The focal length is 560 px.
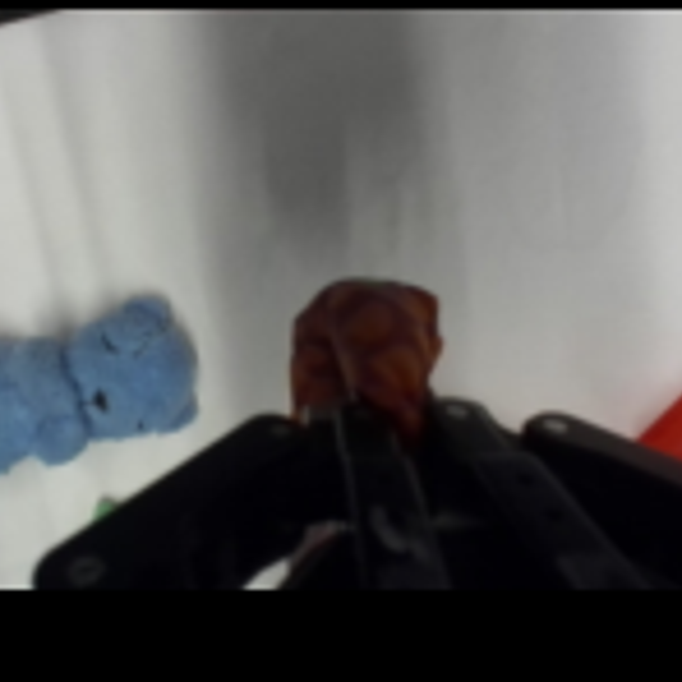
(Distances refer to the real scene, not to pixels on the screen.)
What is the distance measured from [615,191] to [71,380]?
30.9 cm

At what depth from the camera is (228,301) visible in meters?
0.319

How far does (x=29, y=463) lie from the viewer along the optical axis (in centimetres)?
33.5

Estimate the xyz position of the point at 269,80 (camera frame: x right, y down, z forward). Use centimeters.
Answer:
(-3.9, -14.1, 29.2)

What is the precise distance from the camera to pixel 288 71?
291mm

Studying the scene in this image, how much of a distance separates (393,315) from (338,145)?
7.64 inches

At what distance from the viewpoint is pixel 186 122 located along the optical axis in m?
0.293

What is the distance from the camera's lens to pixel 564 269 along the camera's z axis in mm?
330

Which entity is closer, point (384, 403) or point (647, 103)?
point (384, 403)

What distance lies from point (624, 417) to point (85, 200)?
13.39 inches

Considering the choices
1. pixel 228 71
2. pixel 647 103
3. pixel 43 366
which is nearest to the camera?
pixel 43 366

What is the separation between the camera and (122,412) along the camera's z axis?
28.0 centimetres

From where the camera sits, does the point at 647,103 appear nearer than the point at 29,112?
No

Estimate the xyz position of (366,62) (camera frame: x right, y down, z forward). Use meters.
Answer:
(0.013, -0.150, 0.293)

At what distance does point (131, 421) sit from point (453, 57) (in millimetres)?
258

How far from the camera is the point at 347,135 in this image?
30.2cm

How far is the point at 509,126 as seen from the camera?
12.13 inches

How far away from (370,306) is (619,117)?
0.250m

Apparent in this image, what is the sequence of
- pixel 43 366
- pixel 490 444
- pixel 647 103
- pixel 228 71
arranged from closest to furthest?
1. pixel 490 444
2. pixel 43 366
3. pixel 228 71
4. pixel 647 103

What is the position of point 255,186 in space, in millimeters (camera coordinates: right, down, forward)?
(-48, -87, 304)

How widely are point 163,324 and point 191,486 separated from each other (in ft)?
0.713

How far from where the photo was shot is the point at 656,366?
348mm

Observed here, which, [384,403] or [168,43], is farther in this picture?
[168,43]
